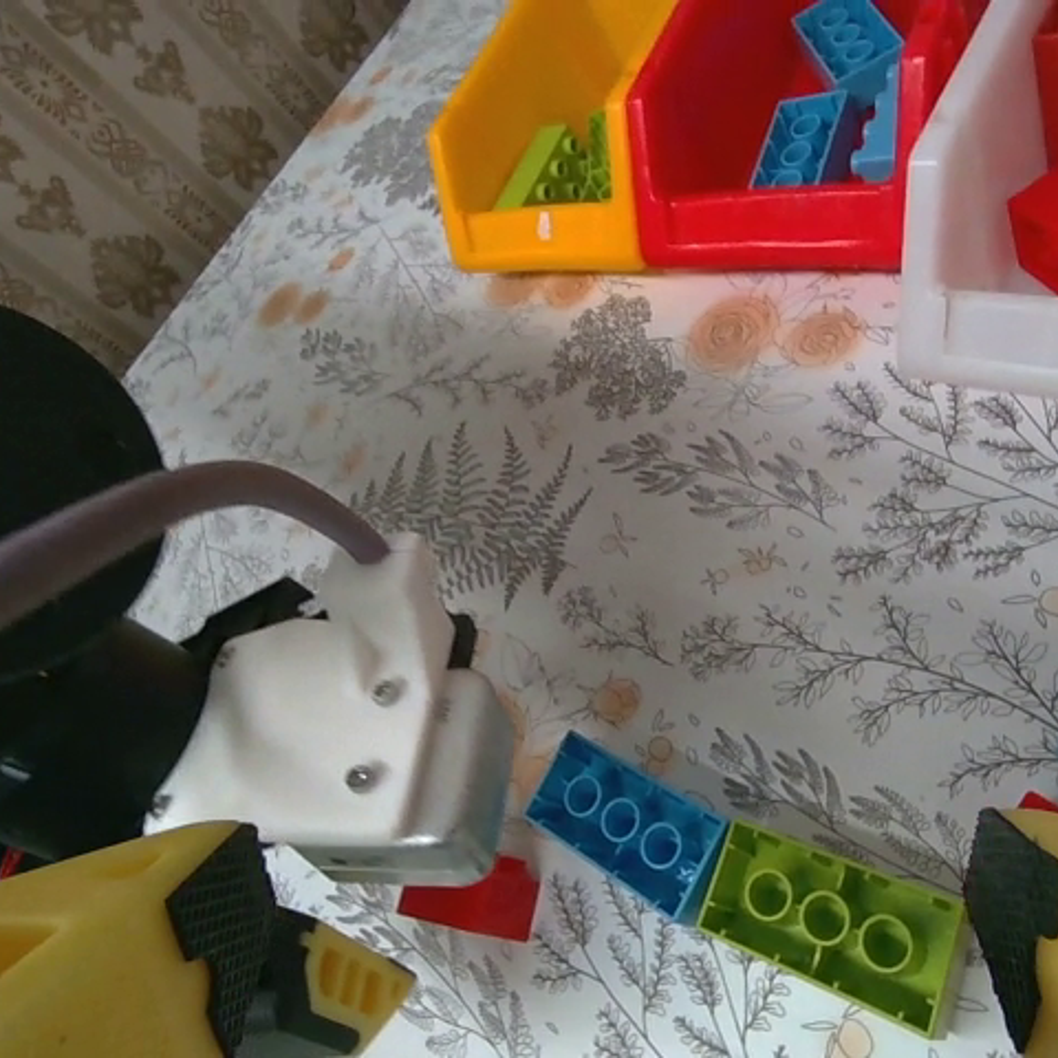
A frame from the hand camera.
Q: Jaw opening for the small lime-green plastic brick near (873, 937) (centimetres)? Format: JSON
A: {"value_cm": 3.1}
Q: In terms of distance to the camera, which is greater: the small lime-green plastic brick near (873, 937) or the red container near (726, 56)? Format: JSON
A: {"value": "red container"}
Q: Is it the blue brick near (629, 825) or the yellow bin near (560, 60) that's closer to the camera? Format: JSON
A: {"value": "blue brick"}
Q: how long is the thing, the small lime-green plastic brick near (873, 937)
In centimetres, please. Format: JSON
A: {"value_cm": 6.4}
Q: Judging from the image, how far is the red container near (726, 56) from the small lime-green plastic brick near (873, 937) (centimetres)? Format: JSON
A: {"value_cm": 34.8}
